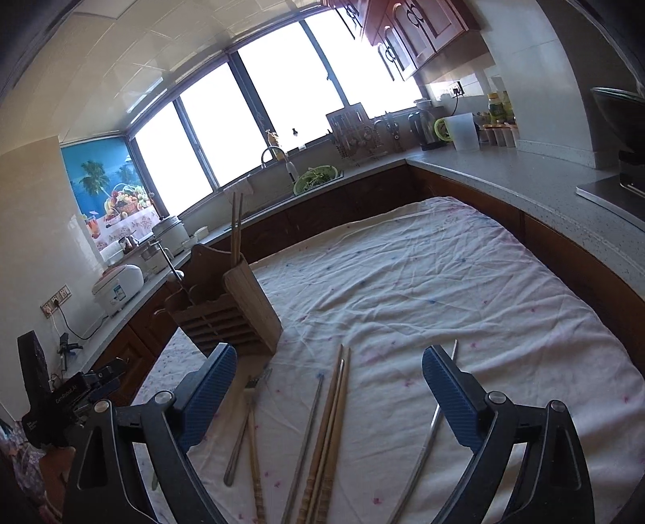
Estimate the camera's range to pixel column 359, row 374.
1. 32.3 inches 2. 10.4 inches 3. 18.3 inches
2. 10.4 inches
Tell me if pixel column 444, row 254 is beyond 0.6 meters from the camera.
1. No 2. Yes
1. No
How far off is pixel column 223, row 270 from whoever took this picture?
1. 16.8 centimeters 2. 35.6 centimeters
2. 35.6 centimeters
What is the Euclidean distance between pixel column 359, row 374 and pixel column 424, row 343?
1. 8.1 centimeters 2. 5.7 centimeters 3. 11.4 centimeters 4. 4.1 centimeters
1. 8.1 centimeters
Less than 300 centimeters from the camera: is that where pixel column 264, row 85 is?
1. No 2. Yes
2. Yes
